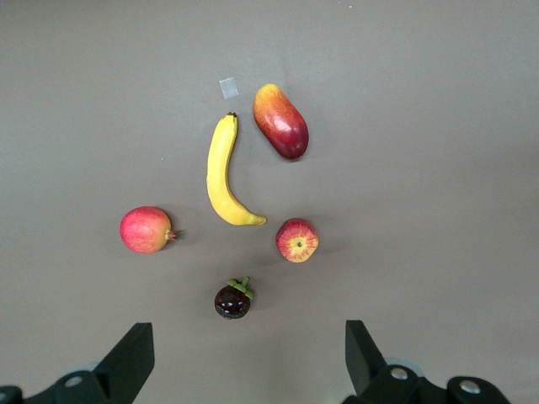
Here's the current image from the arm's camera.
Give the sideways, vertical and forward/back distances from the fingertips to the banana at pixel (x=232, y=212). 2 inches left; 1 inch up; 15 inches forward.
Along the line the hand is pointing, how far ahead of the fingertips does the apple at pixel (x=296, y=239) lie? Approximately 14 inches.
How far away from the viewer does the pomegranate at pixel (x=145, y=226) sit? Approximately 20 inches.
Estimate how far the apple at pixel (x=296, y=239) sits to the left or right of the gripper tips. 2 inches right.
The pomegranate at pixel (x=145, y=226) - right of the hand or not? No.
